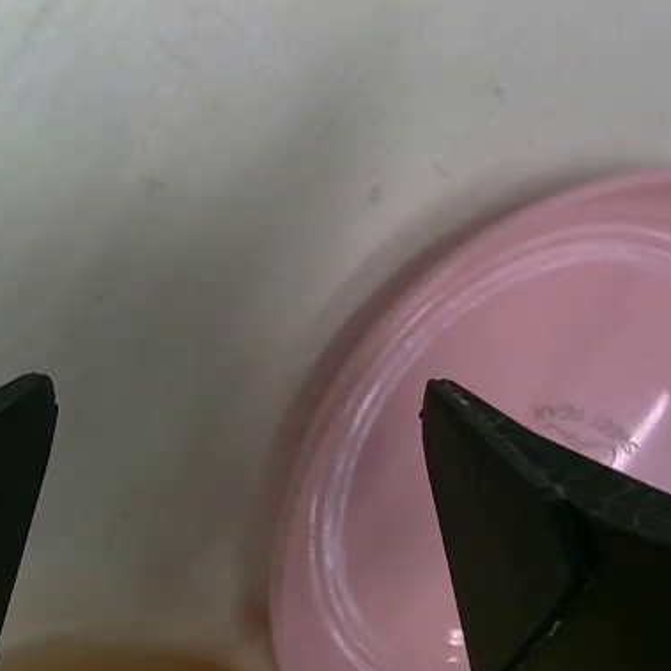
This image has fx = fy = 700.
Query: How should I move, left or right, to get my gripper in line with the pink plate at pixel (590, 416)?
Result: right
Query: Along the direction of approach, how far does the pink plate at pixel (590, 416) lie ahead of the tips (cm)?
Result: 2.7
